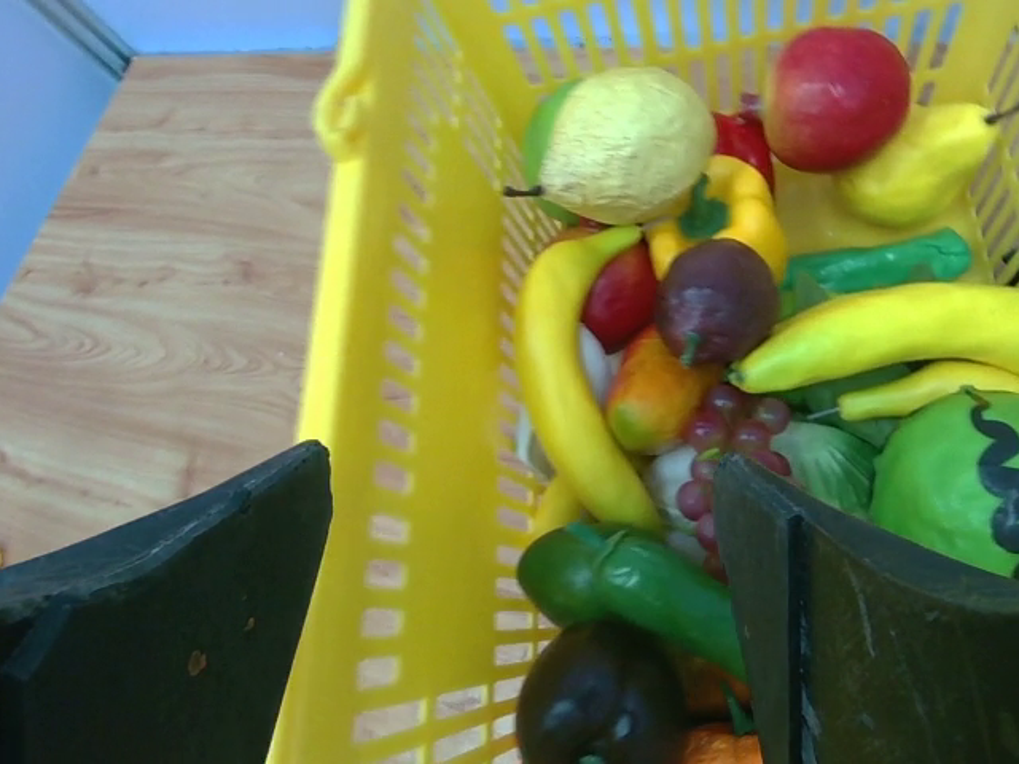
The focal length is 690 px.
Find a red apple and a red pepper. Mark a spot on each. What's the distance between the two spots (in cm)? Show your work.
Red apple: pixel (838, 80), depth ≈ 33.2 cm
Red pepper: pixel (739, 126), depth ≈ 38.3 cm
Gap across the image ≈ 3.5 cm
Depth gap = 38.3 − 33.2 = 5.1 cm
Distance = √(gap across the image² + depth gap²) = √(3.5² + 5.1²) = 6.2 cm
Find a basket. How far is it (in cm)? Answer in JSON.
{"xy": [425, 635], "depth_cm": 24.6}
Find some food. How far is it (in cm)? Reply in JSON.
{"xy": [997, 489], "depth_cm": 22.2}
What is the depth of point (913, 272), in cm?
39.0
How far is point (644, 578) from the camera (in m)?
0.261
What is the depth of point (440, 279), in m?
0.300
